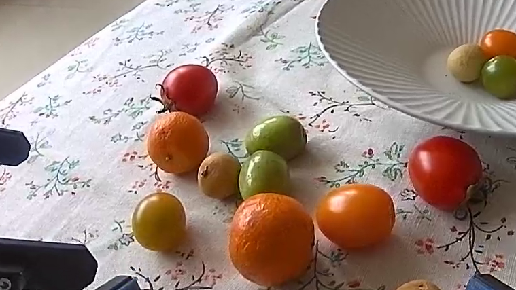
Prompt: What's the red tomato at pixel 444,168's width?
Response: 0.036 meters

Prompt: Okay, the red tomato at pixel 444,168 versus the white ribbed plate: which one's closer to the camera?
Response: the red tomato

Prompt: The white ribbed plate at pixel 388,30 to the red tomato at pixel 444,168, how far?
Response: 0.144 meters

